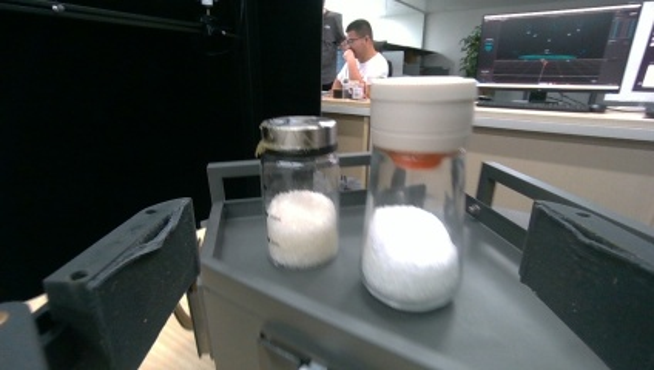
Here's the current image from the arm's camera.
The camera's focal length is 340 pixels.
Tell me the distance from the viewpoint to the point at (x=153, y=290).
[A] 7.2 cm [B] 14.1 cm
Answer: [A]
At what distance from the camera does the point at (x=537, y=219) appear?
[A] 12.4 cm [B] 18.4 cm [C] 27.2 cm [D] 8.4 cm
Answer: [D]
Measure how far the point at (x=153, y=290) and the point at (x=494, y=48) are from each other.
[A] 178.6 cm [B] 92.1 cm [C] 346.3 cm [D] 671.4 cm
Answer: [A]
